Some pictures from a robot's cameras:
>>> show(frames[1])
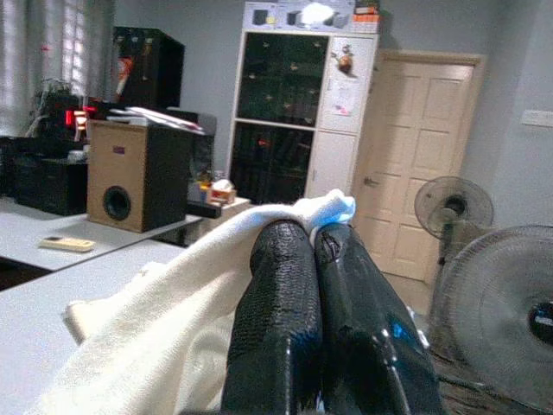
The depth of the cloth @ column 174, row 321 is 4 in.
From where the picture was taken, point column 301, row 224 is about 3 in away.
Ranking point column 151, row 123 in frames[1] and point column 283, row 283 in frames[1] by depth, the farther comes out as point column 151, row 123 in frames[1].
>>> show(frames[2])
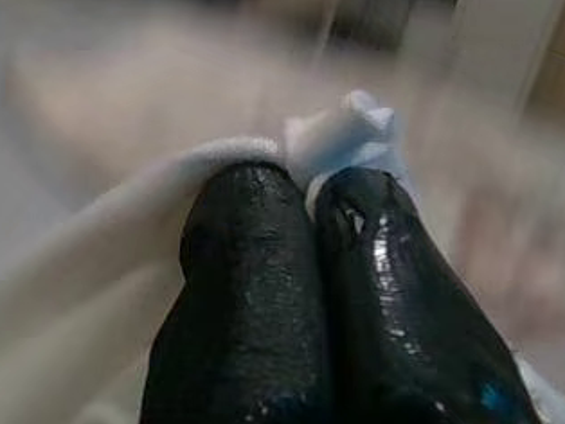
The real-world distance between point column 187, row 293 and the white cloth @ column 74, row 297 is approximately 2 in.
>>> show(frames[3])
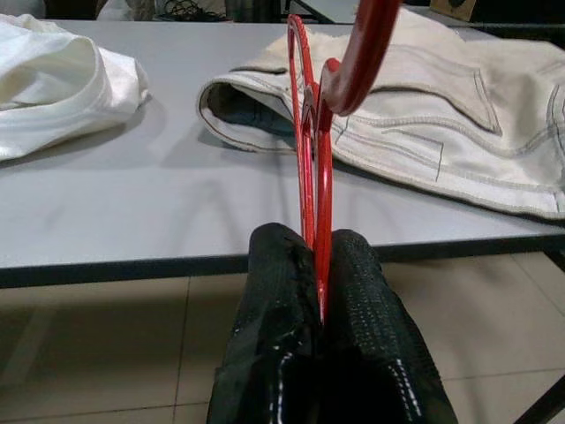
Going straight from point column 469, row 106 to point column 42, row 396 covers 40 in.
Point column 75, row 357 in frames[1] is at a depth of 4 in.
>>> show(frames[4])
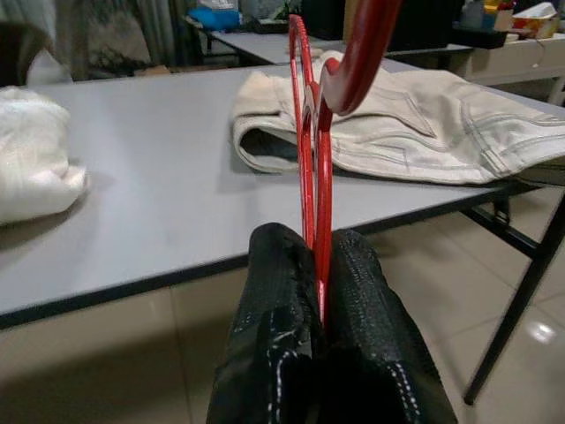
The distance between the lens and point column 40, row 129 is 13 in.
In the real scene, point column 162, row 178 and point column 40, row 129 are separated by 5 in, point to point.
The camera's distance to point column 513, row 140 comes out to 15 in.
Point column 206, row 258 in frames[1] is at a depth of 4 in.
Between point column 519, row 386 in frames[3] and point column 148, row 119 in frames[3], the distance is 39 in.
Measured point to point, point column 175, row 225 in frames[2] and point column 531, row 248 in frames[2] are 22 in apart.
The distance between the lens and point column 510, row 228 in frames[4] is 27 in.
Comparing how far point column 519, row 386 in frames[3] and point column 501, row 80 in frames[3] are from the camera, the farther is point column 519, row 386 in frames[3].
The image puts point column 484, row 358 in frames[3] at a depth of 35 in.
